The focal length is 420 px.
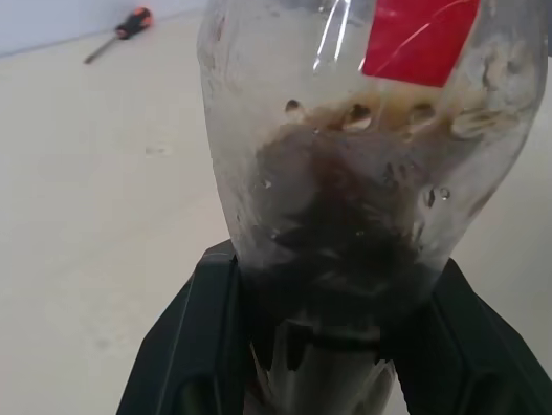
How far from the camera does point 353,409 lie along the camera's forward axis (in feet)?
0.265

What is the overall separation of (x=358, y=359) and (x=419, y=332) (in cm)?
1.1

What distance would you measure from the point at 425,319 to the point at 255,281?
0.029m

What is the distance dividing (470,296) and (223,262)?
0.140 feet

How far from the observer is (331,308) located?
6.4 centimetres

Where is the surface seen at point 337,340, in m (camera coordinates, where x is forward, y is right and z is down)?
(0.067, 0.010, 0.022)

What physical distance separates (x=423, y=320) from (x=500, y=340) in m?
0.011

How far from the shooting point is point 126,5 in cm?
58.9

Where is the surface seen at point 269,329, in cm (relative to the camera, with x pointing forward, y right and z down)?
(7.0, -0.1, 2.1)

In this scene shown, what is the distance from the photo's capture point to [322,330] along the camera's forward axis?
0.219 ft

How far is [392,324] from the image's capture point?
67mm

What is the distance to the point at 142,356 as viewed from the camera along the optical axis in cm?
6.2

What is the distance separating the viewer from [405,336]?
70mm

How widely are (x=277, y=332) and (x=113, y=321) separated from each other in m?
0.156

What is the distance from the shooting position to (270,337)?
71 mm

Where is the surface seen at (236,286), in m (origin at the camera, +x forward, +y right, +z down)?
(0.071, -0.007, 0.014)

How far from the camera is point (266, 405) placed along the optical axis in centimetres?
8.1
